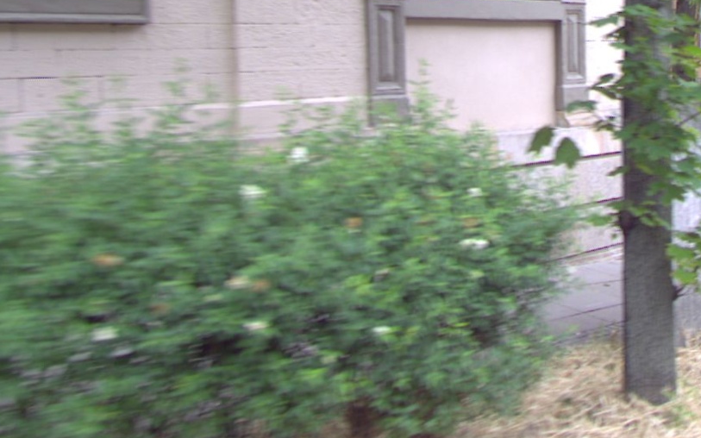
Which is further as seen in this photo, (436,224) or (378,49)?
(436,224)

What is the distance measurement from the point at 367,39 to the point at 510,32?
52.5 inches

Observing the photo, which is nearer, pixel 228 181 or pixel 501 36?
pixel 228 181

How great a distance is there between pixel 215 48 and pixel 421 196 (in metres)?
1.73

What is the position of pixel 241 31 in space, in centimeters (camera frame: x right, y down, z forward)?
(-65, -111, 530)

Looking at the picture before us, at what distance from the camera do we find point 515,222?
21.3ft

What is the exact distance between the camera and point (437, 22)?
6.08 meters

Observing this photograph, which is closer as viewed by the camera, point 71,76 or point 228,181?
point 228,181

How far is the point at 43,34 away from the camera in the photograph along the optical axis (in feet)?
15.6

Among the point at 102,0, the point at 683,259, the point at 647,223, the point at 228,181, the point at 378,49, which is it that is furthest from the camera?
the point at 683,259

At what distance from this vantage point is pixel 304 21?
5492 mm

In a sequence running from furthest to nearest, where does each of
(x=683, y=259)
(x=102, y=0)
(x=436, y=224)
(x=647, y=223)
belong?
(x=683, y=259) > (x=436, y=224) > (x=102, y=0) > (x=647, y=223)

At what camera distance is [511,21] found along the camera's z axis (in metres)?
6.39

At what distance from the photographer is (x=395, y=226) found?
5.88 metres

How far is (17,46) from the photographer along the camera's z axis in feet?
15.4

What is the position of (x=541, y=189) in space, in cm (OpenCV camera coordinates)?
(62, -9, 272)

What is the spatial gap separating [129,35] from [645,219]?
3.03 meters

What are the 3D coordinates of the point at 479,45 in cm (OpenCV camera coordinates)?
(98, -126, 634)

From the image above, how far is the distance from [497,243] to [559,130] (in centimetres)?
348

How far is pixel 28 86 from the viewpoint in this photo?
4779mm

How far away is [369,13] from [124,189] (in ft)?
13.2

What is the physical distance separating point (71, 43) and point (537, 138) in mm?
2956

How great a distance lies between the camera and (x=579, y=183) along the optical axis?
8.52 feet
